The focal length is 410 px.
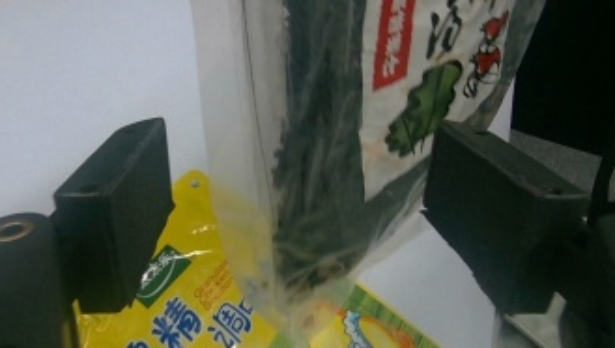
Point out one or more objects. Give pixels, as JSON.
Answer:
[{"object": "bag", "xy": [326, 128]}]

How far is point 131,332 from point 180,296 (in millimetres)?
28

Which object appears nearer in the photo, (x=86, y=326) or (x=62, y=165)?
(x=86, y=326)

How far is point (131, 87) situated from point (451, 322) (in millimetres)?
295

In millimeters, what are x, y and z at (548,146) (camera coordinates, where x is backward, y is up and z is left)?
(-1550, 100, -875)

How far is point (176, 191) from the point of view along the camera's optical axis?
0.253m

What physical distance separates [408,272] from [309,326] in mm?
87

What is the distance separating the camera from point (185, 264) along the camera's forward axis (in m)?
0.215

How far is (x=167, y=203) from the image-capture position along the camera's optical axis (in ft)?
0.340

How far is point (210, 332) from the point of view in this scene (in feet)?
0.655

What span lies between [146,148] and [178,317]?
134mm

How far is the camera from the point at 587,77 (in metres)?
1.337

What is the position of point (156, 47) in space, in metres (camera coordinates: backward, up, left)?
(-0.375, 0.121, 0.145)

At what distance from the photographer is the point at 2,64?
0.317 m

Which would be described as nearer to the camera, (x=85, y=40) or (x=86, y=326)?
(x=86, y=326)

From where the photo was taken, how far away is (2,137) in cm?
26.8

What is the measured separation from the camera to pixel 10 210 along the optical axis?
0.233 meters
